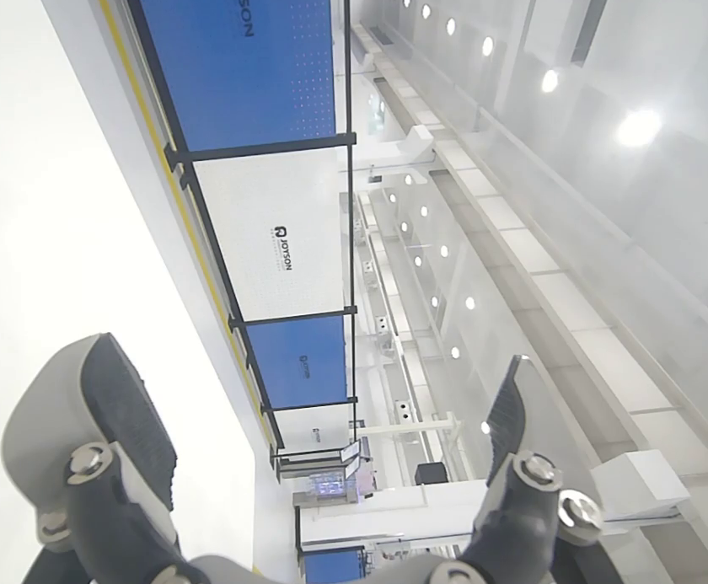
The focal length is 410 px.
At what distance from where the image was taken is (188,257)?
234.2 cm

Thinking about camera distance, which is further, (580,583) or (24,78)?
(24,78)

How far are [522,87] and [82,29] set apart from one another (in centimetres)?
442.4

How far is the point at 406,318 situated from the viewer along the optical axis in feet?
19.112

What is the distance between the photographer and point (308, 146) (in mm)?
2144

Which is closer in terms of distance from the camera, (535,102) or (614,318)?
(614,318)

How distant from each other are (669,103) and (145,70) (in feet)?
11.647

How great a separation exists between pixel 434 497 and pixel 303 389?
1.716 metres

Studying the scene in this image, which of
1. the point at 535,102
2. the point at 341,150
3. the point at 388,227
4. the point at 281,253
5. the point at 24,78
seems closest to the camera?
the point at 24,78

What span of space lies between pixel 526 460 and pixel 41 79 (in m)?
0.433

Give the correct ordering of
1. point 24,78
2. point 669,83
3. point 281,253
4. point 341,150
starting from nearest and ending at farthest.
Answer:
point 24,78, point 341,150, point 281,253, point 669,83

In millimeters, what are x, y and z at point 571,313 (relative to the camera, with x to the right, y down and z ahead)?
(1977, 210, 3764)

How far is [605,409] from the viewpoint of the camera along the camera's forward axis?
11.218 ft

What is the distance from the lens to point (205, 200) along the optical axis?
7.384ft

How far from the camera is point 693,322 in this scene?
3046 mm

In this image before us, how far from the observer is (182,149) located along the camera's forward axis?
2101 millimetres

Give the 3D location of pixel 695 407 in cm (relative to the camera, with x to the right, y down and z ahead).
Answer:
(252.3, 85.3, 300.3)

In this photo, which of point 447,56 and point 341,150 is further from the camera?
point 447,56

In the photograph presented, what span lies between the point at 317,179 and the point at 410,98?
4.937m

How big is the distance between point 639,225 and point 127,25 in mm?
3780

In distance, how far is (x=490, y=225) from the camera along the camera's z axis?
4.675 meters

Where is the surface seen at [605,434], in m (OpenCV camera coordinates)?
(2.119, 1.205, 3.388)

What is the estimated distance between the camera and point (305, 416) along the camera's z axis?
349.0cm
